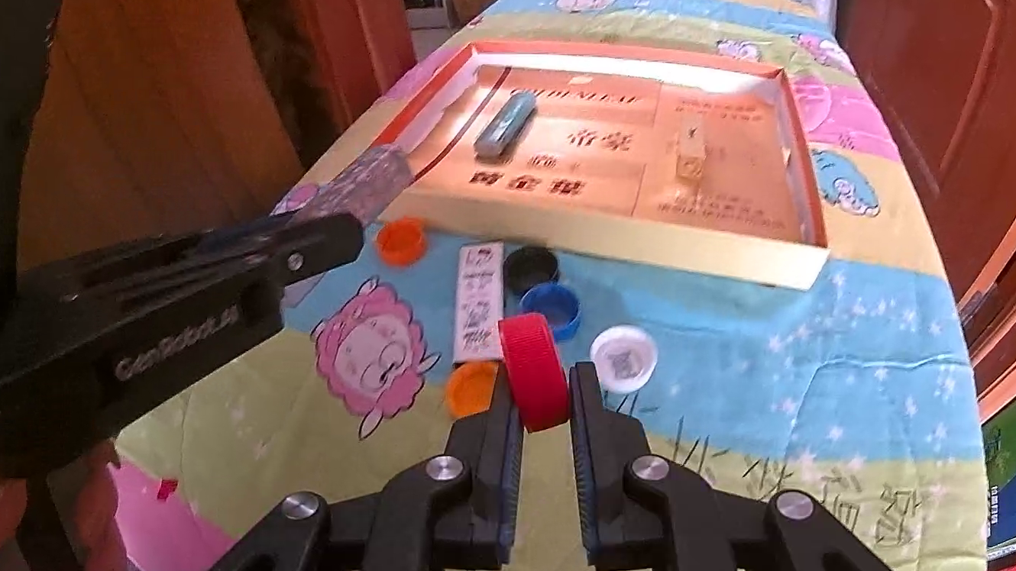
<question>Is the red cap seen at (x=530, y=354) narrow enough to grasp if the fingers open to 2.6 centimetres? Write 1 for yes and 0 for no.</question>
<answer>1</answer>
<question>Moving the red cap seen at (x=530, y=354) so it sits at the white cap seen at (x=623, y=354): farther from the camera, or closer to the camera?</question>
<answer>farther</answer>
